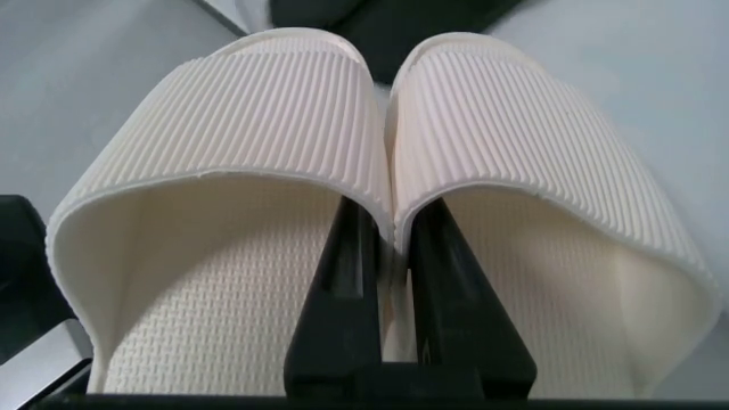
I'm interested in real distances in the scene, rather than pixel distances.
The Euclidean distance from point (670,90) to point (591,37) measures 2.5 inches.
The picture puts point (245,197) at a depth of 5.6 inches.
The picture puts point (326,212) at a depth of 5.7 inches.
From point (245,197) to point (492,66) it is 4.3 inches.
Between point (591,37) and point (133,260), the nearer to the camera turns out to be point (133,260).
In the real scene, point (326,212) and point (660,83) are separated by 10.0 inches, point to point.
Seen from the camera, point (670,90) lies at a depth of 9.7 inches.
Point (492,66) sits 5.8 inches from the camera.
